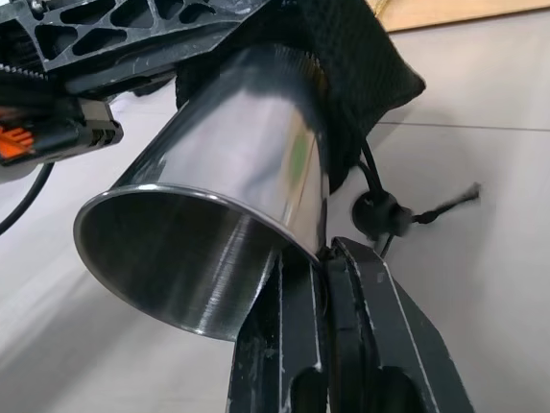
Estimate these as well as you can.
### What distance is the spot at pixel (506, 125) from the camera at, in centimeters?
21.2 centimeters

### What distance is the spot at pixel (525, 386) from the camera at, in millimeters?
117 millimeters

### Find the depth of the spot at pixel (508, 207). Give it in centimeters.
16.9 centimeters

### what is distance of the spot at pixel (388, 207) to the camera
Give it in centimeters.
16.2 centimeters

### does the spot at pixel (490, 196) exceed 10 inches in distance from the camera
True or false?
False

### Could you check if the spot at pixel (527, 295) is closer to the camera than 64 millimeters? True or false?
False

